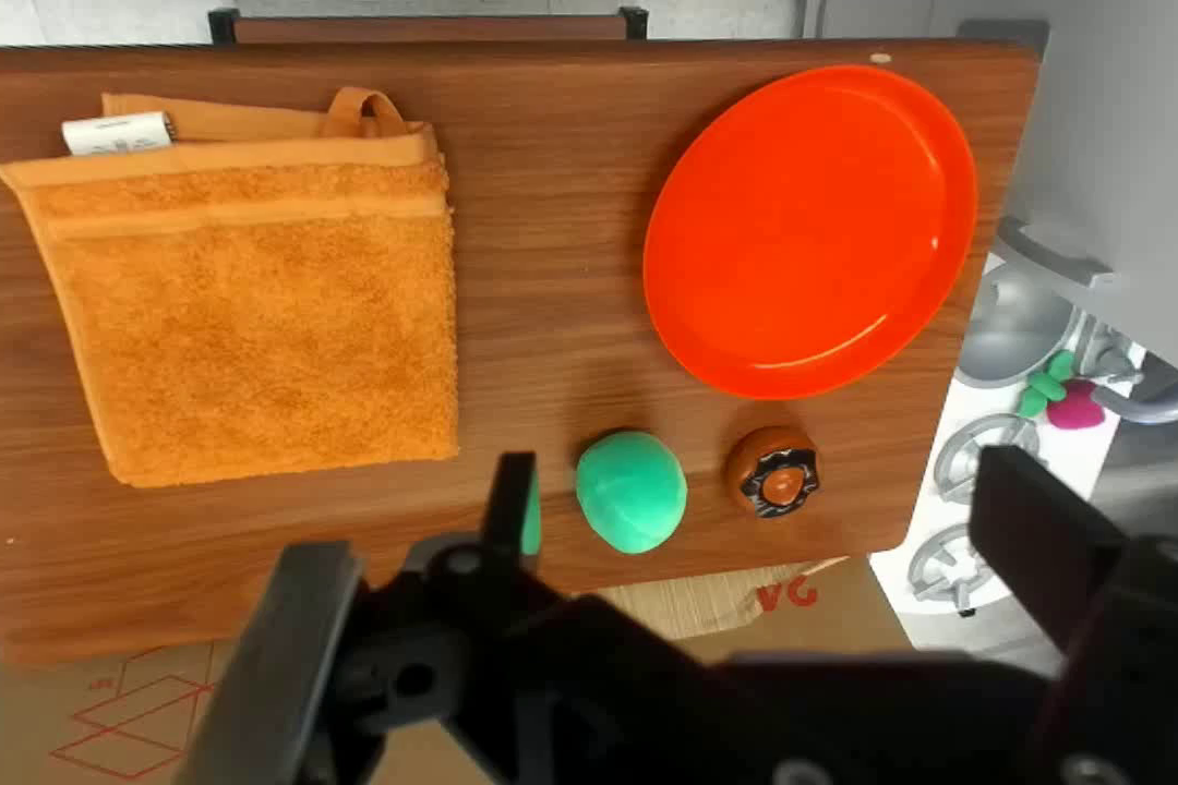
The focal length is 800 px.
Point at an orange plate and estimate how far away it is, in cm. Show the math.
Pixel: (810, 229)
Edges: (673, 357), (947, 108)
Size in pixels = sqrt((947 - 673)**2 + (357 - 108)**2) = 370 px
Actual size ~ 18.8 cm
Distance from the camera = focal length * actual size / size in pixels = 800 * 18.8 / 370 = 40.6 cm
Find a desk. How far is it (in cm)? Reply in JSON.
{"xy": [550, 241], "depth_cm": 41.2}
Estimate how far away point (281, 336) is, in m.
0.383
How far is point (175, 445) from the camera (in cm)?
39.5
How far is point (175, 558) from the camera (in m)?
0.465
